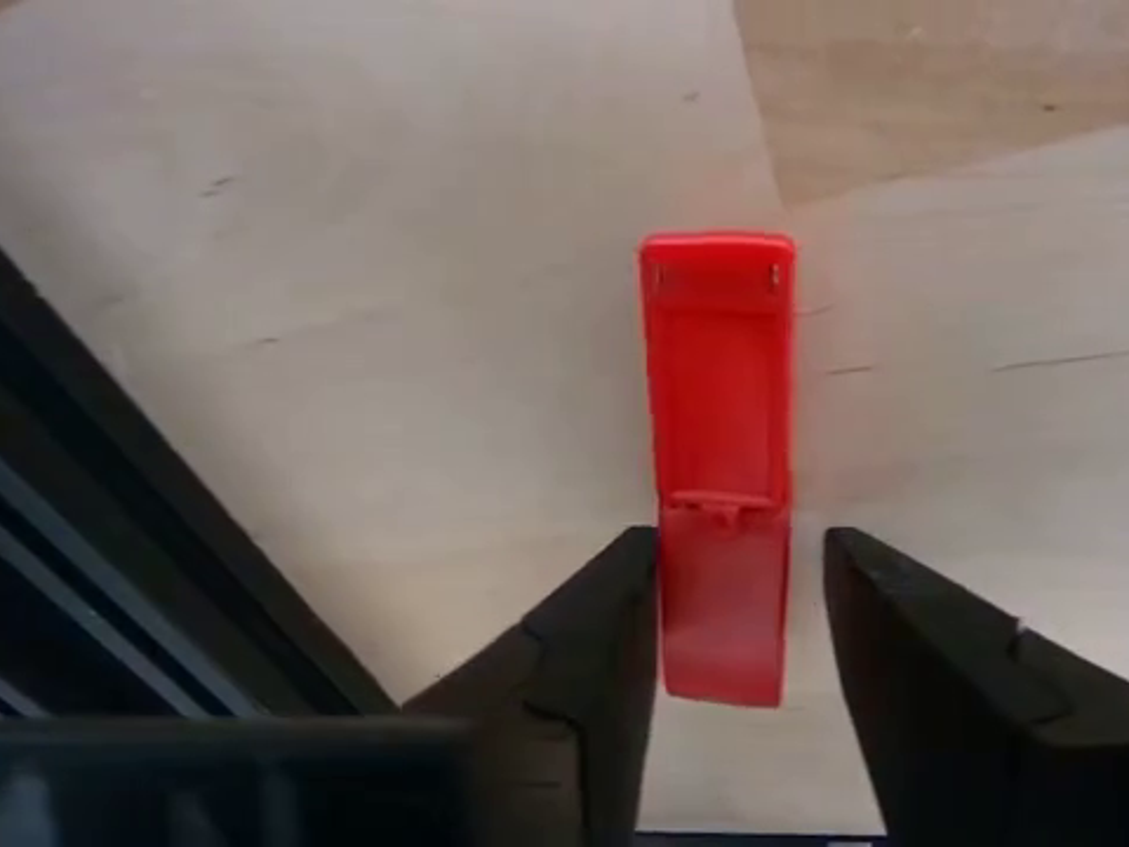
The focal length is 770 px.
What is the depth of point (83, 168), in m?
0.11
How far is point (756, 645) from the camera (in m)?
0.11
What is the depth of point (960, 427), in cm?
11.6
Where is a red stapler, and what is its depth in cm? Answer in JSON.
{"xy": [720, 459], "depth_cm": 9.6}
